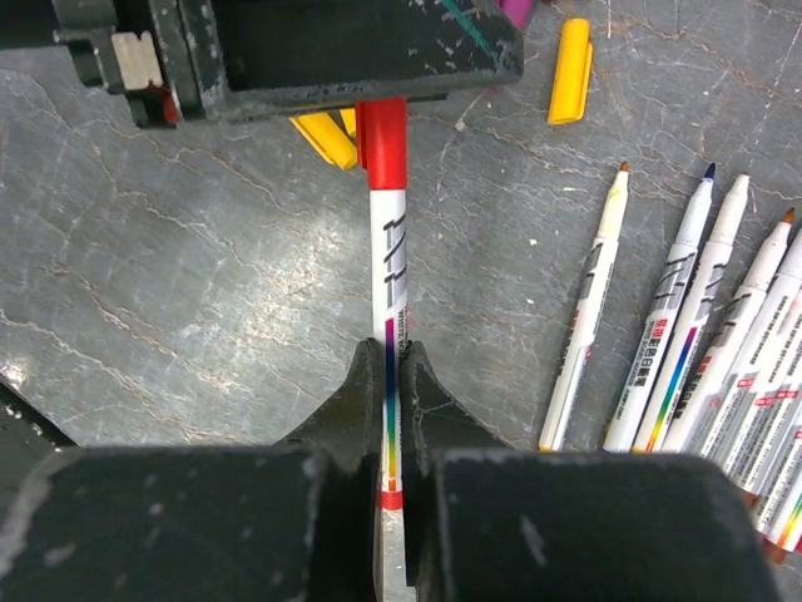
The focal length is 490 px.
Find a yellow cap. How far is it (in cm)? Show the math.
Pixel: (572, 75)
Edges: (557, 70), (589, 75)
Apparent size = sqrt((589 - 557)^2 + (75 - 70)^2) = 32 px
Physical size: about 1.4 cm
Depth = focal length * physical size / apparent size = 490 * 1.4 / 32 = 21.4 cm
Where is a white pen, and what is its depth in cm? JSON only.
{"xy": [599, 262], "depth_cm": 20.2}
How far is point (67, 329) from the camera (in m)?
0.240
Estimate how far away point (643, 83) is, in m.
0.205
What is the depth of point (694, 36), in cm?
20.2
